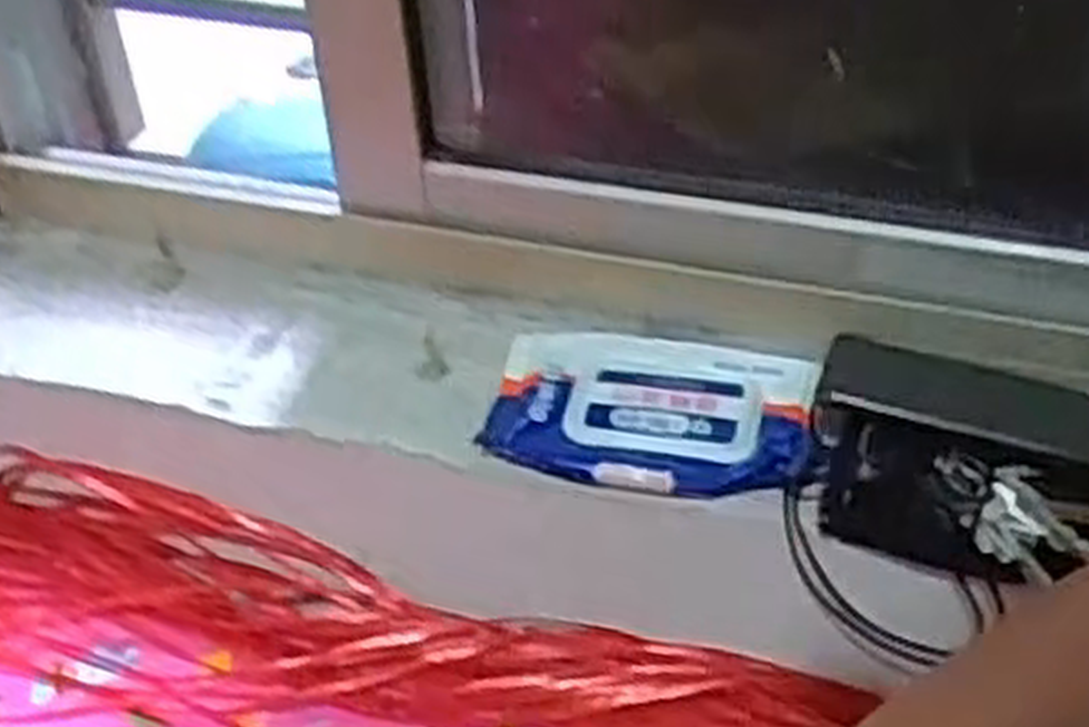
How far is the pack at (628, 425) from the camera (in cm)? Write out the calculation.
Endpoints: (495, 396), (811, 434)
True size ≈ 16.6 cm
Apparent size = √((811 - 495)² + (434 - 396)²) = 318 px
Focal length ≈ 1430 px
Distance from the camera = focal length × true size / apparent size = 1430 × 16.6 / 318 = 74.6 cm
